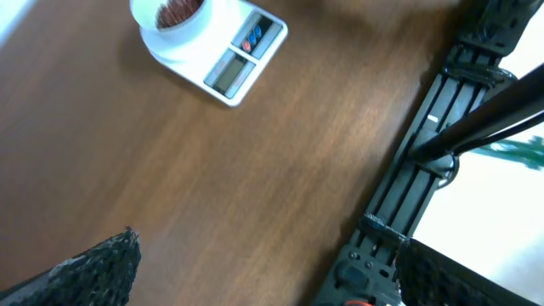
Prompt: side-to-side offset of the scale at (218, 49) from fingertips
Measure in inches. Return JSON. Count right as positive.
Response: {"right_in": -3.3}

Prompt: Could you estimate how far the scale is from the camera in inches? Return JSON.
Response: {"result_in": 16.6}

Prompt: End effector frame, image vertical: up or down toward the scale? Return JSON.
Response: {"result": "up"}

